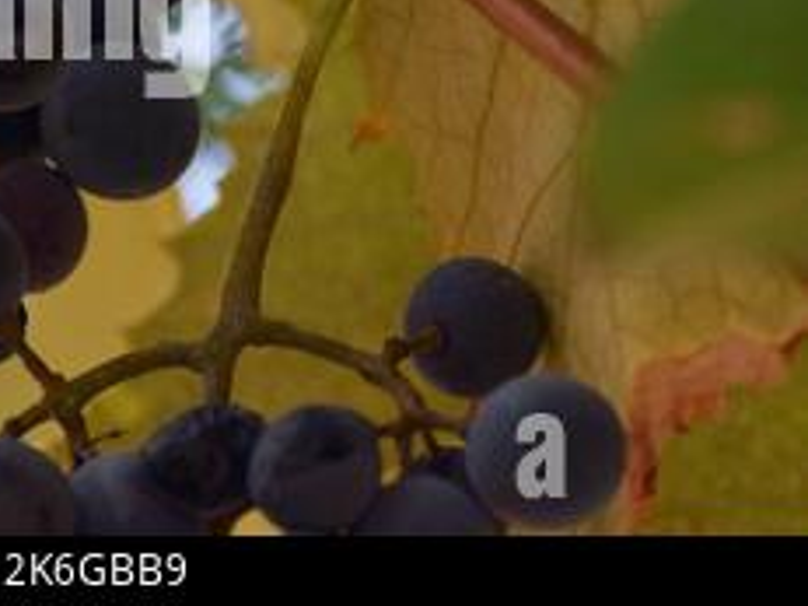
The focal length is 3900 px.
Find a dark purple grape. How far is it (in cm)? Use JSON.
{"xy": [120, 127], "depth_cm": 39.4}
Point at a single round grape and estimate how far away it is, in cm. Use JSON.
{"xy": [543, 446], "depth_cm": 34.4}
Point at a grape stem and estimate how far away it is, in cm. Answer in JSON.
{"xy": [250, 285], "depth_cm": 37.1}
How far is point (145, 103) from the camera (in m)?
0.395
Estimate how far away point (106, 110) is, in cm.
39.4
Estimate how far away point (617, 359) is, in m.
0.385
